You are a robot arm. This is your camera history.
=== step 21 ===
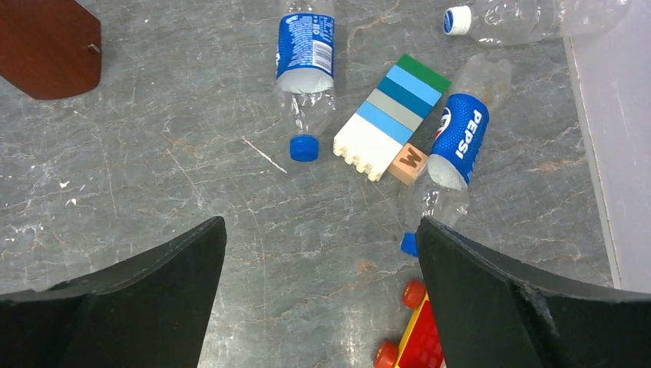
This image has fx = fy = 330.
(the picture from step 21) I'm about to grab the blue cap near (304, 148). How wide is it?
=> 3.0 cm
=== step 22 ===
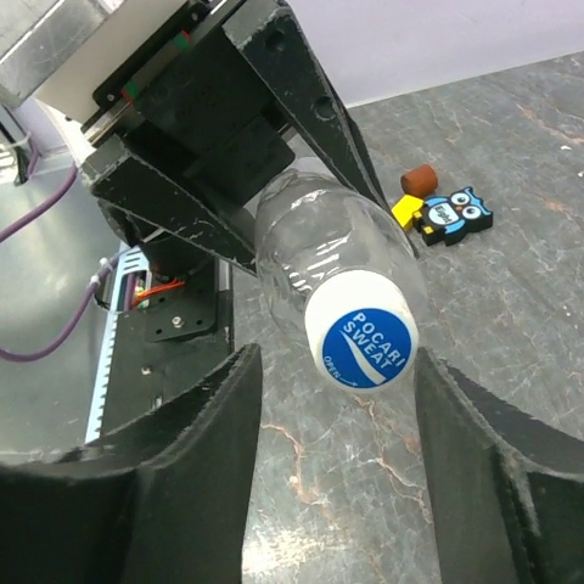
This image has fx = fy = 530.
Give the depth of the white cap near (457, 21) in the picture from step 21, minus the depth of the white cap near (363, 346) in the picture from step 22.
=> 24.1 cm
